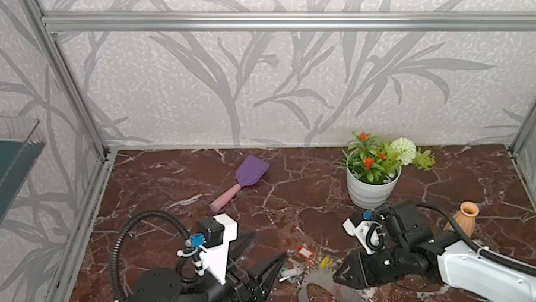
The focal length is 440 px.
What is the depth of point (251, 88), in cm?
112.3
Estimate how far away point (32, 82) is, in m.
0.962
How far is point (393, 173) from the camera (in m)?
1.049
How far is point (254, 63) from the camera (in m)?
1.070
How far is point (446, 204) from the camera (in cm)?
111.4
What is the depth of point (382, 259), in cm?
78.8
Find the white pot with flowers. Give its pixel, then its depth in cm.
(373, 169), 99.5 cm
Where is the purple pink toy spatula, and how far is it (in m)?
(252, 169), 1.175 m
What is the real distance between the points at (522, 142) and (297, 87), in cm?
65.6
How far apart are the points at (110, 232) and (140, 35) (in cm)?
46.8
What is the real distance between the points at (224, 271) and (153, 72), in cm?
67.4
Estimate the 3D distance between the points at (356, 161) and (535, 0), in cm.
51.7
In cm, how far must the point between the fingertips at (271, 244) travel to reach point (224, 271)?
10.6
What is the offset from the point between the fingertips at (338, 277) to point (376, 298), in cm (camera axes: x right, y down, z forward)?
8.9, 5.8, 6.2
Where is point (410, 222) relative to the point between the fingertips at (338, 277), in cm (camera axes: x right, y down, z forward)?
10.4, -12.4, -15.2
